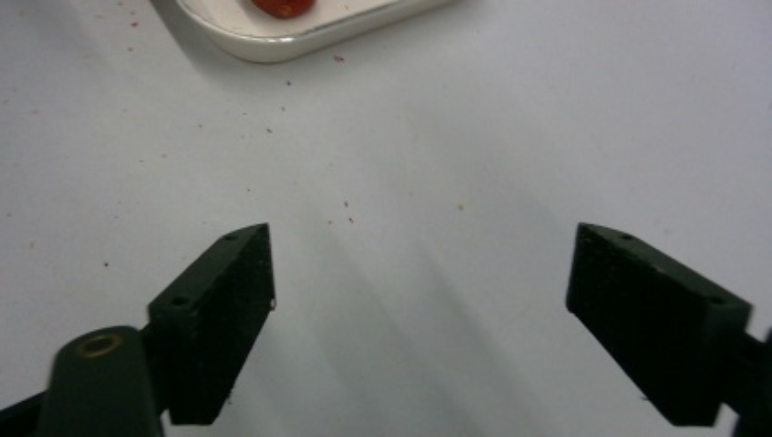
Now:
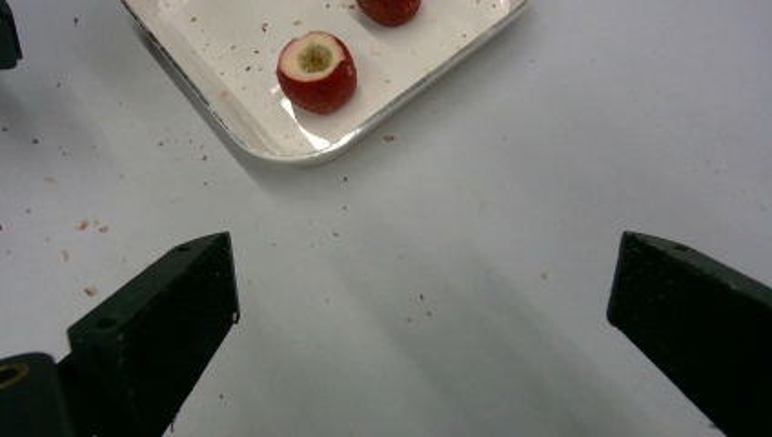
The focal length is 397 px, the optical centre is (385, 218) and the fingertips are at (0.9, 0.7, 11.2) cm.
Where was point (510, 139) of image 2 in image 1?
[450, 88]
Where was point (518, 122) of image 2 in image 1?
[458, 77]
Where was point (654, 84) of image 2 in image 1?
[570, 79]
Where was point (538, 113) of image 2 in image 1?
[475, 75]
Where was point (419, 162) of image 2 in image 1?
[364, 87]
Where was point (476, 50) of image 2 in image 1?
[431, 7]
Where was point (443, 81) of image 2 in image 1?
[397, 24]
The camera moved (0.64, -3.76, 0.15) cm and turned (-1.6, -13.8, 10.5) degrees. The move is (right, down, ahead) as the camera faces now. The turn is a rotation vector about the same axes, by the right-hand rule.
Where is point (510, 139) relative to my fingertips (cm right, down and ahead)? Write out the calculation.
Same point in image 1: (450, 88)
Lens distortion: small
Corrected for the turn = (450, 88) rotated by (1.6, 13.8, -10.5) degrees = (526, 47)
Shift in y = 47 - 139 = -92 px
Pixels from centre = 47 - 218 = -171 px
Depth = (focal length * move down - pixels from centre * move ahead) / shift = (397 * (-3.76) - (-171) * 0.15) / (-92) = (-1492.72 - (-25.65)) / (-92) = -1467.07 / (-92) = 15.9 cm
Right of the camera = (x - centre x) * depth / focal length = (510 - 385) * 15.9 / 397 = 5.0 cm
Down from the camera = (y - centre y) * depth / focal length = (139 - 218) * 15.9 / 397 = -3.2 cm
From the fingertips = (right, down, depth) - fingertips = (5.0, -3.2, 15.9) - (0.9, 0.7, 11.2) = (4.1, -3.9, 4.7) cm
Is that point where the fingertips would close? no
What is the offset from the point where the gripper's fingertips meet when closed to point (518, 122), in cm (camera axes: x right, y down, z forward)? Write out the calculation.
Same point in image 1: (458, 77)
Lens distortion: small
Corrected for the turn = (458, 77) rotated by (1.6, 13.8, -10.5) degrees = (533, 33)
Shift in y = 33 - 122 = -89 px
Pixels from centre = 33 - 218 = -185 px
Depth = (focal length * move down - pixels from centre * move ahead) / shift = (397 * (-3.76) - (-185) * 0.15) / (-89) = (-1492.72 - (-27.75)) / (-89) = -1464.97 / (-89) = 16.5 cm
Right of the camera = (x - centre x) * depth / focal length = (518 - 385) * 16.5 / 397 = 5.5 cm
Down from the camera = (y - centre y) * depth / focal length = (122 - 218) * 16.5 / 397 = -4.0 cm
From the fingertips = (right, down, depth) - fingertips = (5.5, -4.0, 16.5) - (0.9, 0.7, 11.2) = (4.6, -4.7, 5.3) cm
Is that point where the fingertips would close? no
